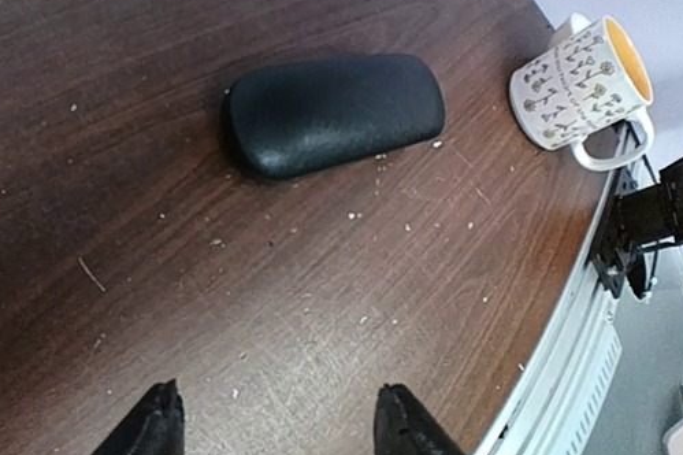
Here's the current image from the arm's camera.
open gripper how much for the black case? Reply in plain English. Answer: It's about 2.4 inches across.
